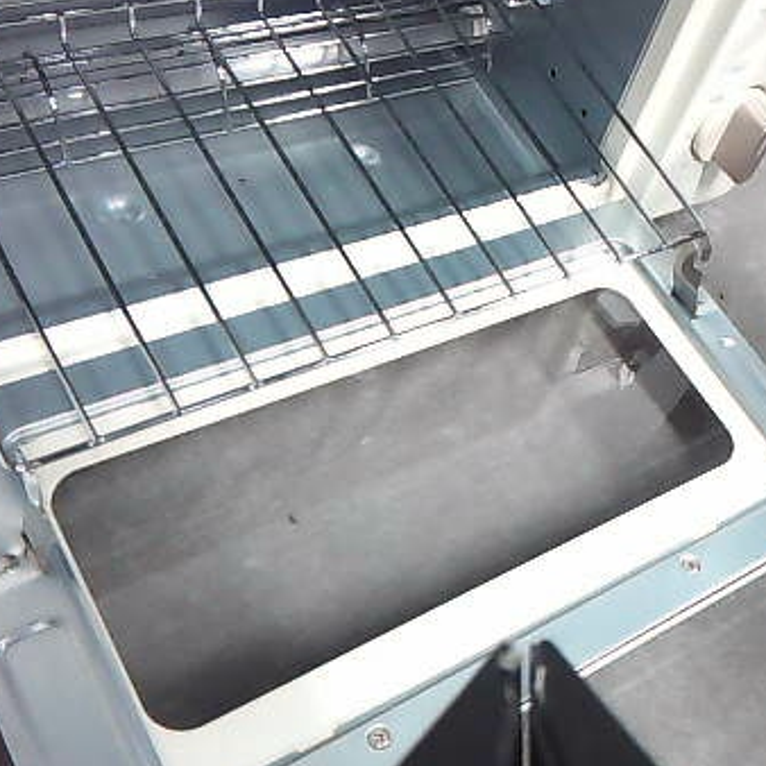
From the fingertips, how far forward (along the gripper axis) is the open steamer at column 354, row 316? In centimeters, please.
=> 24.8 cm
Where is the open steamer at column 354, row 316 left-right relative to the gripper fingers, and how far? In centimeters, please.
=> left 6.2 cm
